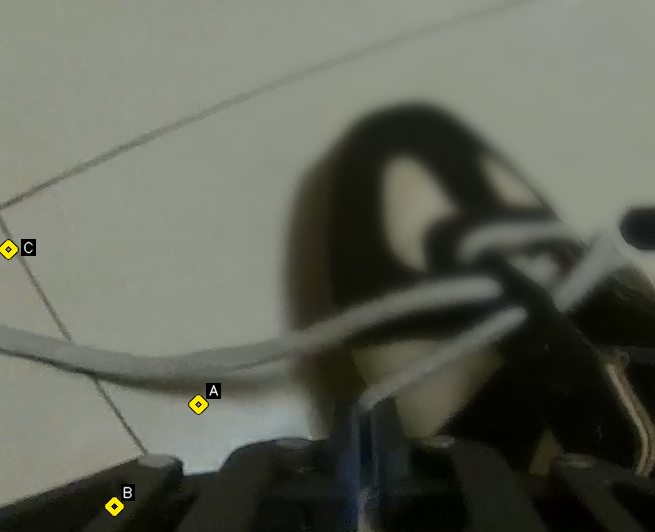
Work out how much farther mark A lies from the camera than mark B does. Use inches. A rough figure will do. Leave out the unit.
4
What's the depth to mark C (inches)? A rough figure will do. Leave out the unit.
8
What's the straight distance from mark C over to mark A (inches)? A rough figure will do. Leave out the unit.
3
